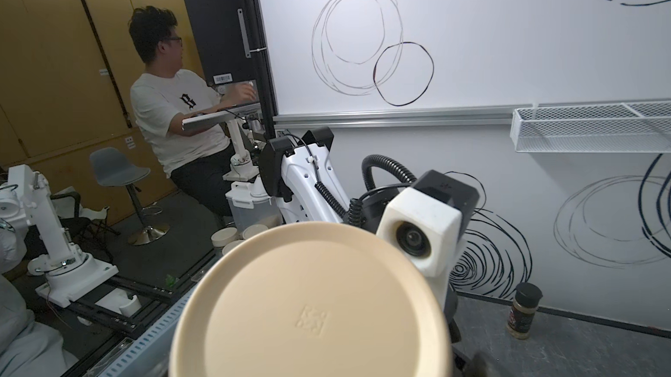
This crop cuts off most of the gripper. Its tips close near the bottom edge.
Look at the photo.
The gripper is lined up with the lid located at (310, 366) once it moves 0.4cm to the left and 2.2cm up.
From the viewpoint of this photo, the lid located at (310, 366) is 7.2cm away.
